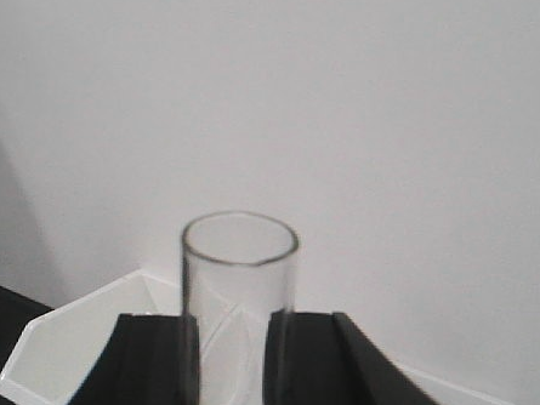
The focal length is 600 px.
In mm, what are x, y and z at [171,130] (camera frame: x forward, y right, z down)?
(729, -121, -89)

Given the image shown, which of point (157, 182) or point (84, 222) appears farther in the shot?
point (84, 222)

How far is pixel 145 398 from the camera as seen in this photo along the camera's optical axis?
3.62 inches

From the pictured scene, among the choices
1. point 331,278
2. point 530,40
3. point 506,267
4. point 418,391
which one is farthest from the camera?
point 331,278

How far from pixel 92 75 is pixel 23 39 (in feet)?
0.444

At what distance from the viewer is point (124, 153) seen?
0.775m

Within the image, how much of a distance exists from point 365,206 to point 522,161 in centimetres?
15.3

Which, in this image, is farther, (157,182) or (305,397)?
(157,182)

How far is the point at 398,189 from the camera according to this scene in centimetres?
61.1

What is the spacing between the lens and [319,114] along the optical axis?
2.075 feet

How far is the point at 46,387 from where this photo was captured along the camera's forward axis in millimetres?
678

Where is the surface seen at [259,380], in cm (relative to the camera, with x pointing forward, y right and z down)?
(10.4, -0.2, 3.1)

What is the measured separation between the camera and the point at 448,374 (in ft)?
2.073

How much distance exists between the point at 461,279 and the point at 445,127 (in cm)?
14.9

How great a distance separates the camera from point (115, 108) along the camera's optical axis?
2.507ft

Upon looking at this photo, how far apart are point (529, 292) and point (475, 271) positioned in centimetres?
4.9

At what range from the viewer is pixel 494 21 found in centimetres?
53.7

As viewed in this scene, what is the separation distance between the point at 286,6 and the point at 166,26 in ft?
0.519

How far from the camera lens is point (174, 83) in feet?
2.333

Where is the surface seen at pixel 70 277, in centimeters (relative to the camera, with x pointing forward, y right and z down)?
(87.8, -29.6, 11.2)

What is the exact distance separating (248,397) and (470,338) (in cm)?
55.4

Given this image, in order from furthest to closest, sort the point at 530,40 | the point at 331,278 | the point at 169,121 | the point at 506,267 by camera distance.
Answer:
the point at 169,121 → the point at 331,278 → the point at 506,267 → the point at 530,40
